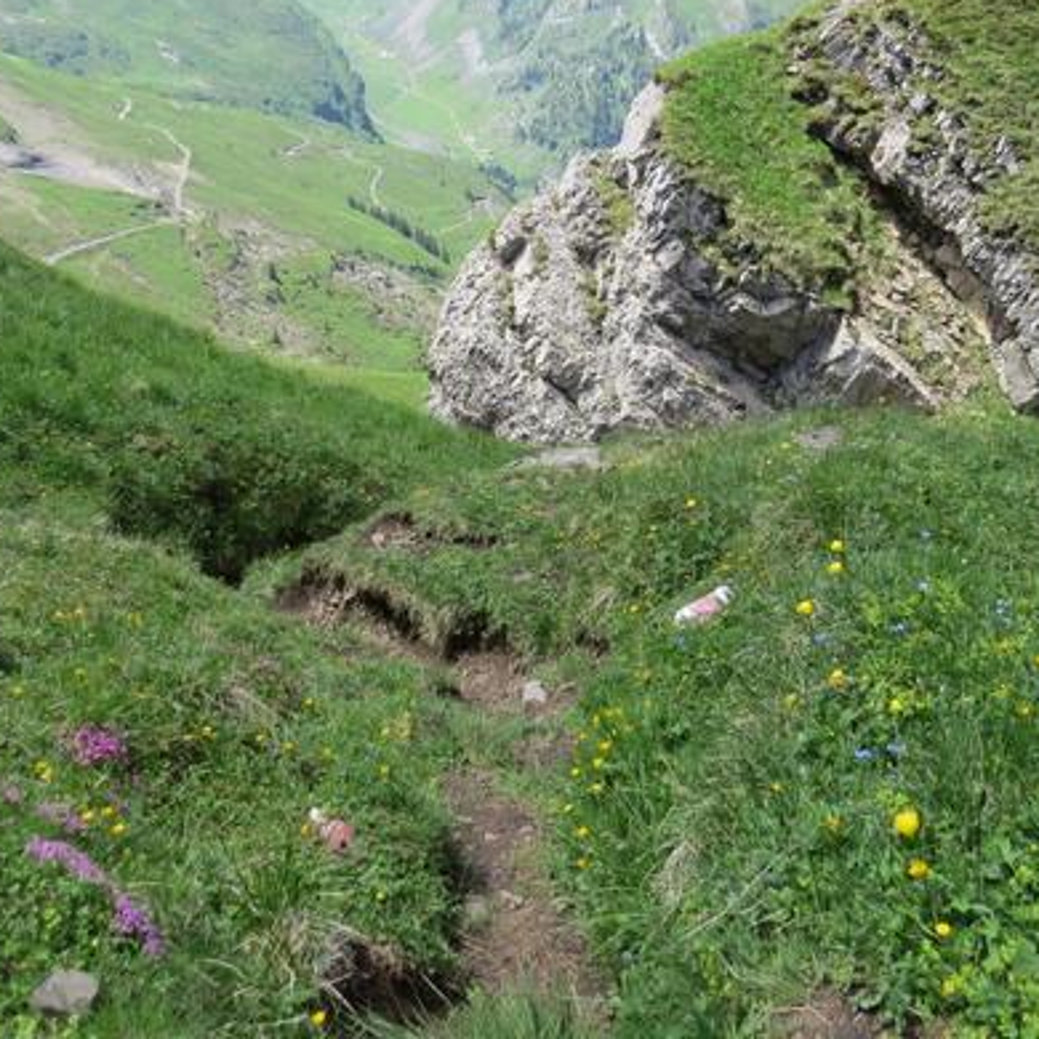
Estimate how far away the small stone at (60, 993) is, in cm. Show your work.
Edge pixels: (32, 993), (99, 993)
True size ≈ 35.0 cm
Size in the image = 99 - 32 = 67 px
Focal length ≈ 1090 px
Distance from the camera = focal length * true size / size in the image = 1090 * 35.0 / 67 = 569.4 cm
